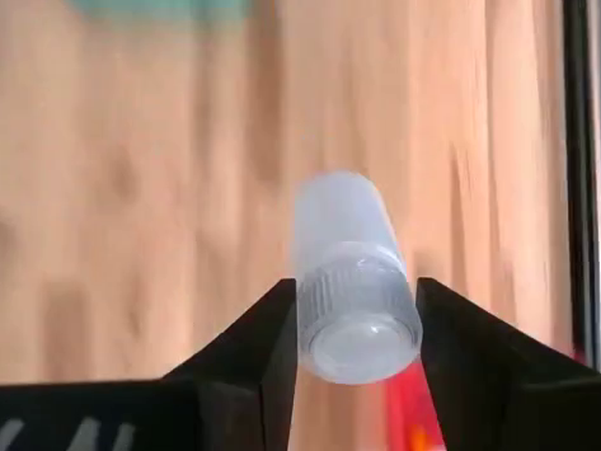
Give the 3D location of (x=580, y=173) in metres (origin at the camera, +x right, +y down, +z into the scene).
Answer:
(0.315, -0.059, 0.443)

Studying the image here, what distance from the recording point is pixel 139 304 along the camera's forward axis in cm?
40.1

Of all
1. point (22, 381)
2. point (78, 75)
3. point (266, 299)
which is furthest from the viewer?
point (78, 75)

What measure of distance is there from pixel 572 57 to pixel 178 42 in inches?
17.31

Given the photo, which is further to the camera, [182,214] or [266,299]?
[182,214]

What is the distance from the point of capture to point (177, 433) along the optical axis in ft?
0.121

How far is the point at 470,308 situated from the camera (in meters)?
0.084

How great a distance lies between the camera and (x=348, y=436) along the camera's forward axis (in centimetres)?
40.7

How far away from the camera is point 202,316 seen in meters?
0.405

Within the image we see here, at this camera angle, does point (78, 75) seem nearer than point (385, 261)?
No

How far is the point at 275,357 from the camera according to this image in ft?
0.231

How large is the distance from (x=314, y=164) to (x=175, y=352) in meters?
0.230

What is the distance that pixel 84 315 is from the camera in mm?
395

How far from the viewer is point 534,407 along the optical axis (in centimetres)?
5.3

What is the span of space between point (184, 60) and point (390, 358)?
41.0 centimetres

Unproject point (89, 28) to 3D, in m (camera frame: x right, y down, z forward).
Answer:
(-0.210, -0.197, 0.420)

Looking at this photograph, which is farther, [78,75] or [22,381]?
[78,75]

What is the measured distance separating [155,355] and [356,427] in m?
0.210

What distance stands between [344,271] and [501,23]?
19.27 inches

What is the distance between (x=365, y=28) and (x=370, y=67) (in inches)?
1.78

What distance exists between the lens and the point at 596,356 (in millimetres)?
434

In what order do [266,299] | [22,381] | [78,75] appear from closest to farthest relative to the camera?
1. [266,299]
2. [22,381]
3. [78,75]

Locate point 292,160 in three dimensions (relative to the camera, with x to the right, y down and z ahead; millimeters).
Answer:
(-7, -67, 427)
